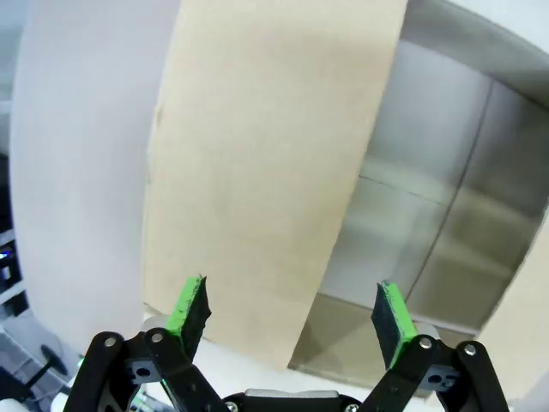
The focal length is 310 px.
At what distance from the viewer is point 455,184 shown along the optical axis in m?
0.24

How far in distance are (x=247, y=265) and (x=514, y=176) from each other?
0.797ft

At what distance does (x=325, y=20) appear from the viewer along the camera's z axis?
13.1cm

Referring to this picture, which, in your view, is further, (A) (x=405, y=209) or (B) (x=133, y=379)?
(A) (x=405, y=209)

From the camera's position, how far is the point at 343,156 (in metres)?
0.15

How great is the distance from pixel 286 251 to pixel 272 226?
0.053ft

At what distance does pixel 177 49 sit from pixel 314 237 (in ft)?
0.44

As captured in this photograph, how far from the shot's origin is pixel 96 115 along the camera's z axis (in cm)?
30.1

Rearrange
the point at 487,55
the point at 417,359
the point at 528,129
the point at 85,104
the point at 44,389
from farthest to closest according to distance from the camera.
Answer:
the point at 44,389
the point at 85,104
the point at 528,129
the point at 487,55
the point at 417,359

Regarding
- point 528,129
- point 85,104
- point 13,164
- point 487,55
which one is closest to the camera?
point 487,55

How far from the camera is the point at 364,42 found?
0.13 meters

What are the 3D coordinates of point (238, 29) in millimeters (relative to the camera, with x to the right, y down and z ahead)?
(-19, -95, 145)

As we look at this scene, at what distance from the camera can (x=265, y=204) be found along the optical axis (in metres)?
0.17

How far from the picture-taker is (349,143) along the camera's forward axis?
0.483 feet

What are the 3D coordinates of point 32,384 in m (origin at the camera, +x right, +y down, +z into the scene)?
(-2.000, 1.429, 1.697)

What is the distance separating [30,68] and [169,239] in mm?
365

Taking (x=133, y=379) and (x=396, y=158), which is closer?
(x=133, y=379)

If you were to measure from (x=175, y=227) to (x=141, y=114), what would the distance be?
0.16 metres

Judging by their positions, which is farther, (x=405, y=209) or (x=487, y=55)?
(x=405, y=209)

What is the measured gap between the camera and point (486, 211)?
0.24 meters

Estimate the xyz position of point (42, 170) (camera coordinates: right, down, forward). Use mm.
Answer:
(-323, -56, 346)

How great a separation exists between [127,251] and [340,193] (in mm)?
289

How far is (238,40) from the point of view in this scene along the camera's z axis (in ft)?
0.48
